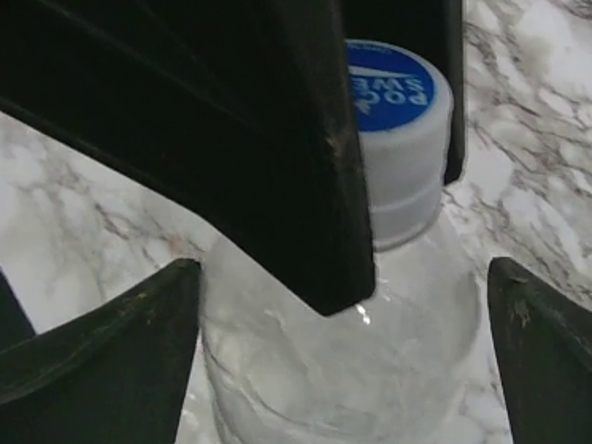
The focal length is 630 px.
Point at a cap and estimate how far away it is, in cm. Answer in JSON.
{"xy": [400, 92], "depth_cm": 9.5}
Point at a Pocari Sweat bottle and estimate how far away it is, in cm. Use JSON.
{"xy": [334, 408], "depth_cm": 12.4}
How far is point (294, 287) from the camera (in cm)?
10.0
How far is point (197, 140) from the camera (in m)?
0.086
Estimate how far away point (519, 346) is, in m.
0.119
